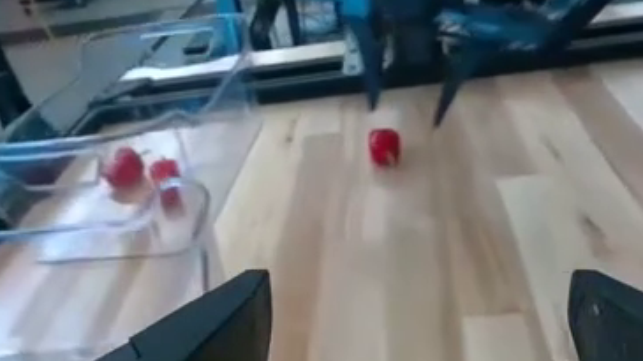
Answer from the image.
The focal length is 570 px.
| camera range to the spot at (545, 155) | 0.447 m |
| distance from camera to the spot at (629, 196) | 0.382 m |
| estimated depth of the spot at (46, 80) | 3.481 m |
